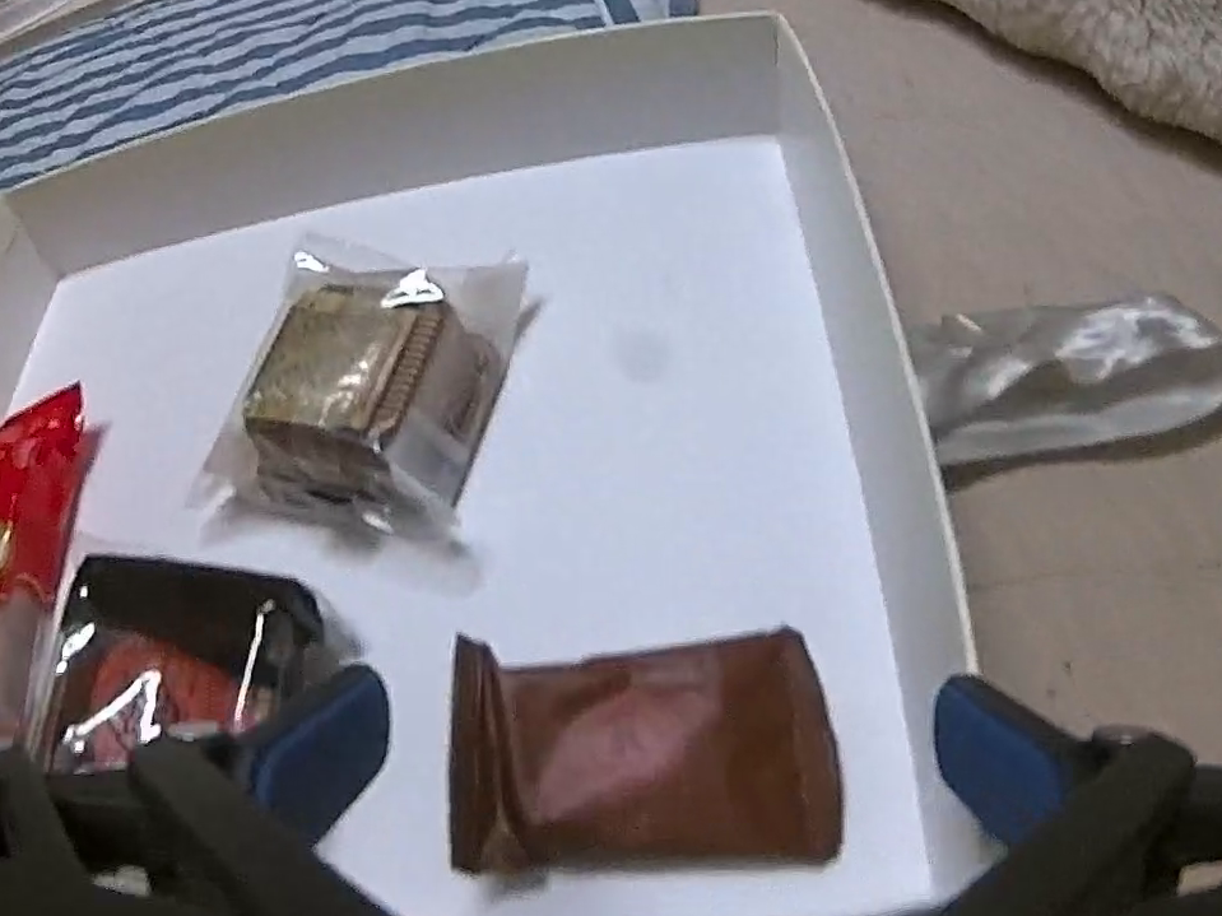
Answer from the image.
With image rows numbered from the top starting at zero, is the row number of the brown pouch @ (647, 761) larger than that of the crumpled silver wrapper @ (1074, 379)?
yes

In the camera image, is it false that the crumpled silver wrapper @ (1074, 379) isn't on the brown pouch @ (647, 761)'s right?
yes

To back away from the crumpled silver wrapper @ (1074, 379), should the gripper move toward the right or left side of the image?
left

